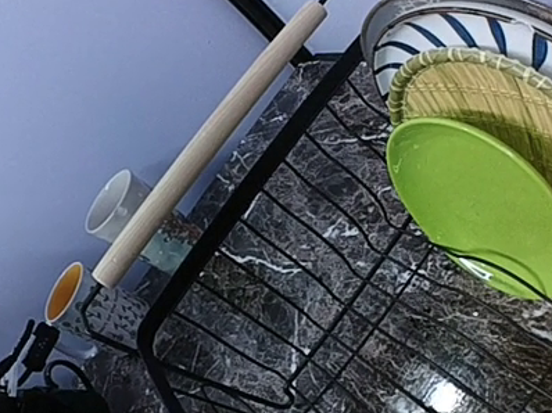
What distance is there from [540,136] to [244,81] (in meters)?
0.19

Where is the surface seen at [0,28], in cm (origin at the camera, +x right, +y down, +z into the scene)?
(-36.7, -25.2, 54.2)

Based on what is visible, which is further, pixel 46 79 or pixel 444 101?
pixel 46 79

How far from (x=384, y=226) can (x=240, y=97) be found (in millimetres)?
199

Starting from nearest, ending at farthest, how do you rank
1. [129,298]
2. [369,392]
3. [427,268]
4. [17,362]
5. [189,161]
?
1. [189,161]
2. [369,392]
3. [427,268]
4. [17,362]
5. [129,298]

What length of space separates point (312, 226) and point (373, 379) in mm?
192

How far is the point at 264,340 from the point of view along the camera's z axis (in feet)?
1.49

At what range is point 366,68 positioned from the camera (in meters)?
0.60

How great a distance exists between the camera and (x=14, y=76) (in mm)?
570

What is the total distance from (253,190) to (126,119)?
417mm

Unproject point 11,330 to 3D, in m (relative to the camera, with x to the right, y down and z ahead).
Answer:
(-0.410, 0.191, 0.643)

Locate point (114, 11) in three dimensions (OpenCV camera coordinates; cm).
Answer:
(-22.7, -28.6, 62.3)

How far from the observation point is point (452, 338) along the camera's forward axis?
32.8 centimetres

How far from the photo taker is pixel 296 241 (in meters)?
0.51

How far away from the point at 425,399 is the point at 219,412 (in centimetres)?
21.2

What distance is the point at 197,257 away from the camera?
12.57 inches

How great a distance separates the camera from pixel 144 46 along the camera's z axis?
0.66m

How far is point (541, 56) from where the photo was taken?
19.8cm

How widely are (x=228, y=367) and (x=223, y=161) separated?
0.36m

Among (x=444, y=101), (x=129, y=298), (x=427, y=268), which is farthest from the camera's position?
(x=129, y=298)

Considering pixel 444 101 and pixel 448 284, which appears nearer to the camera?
pixel 444 101

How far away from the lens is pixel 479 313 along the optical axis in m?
0.33

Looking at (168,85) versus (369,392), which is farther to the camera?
(168,85)
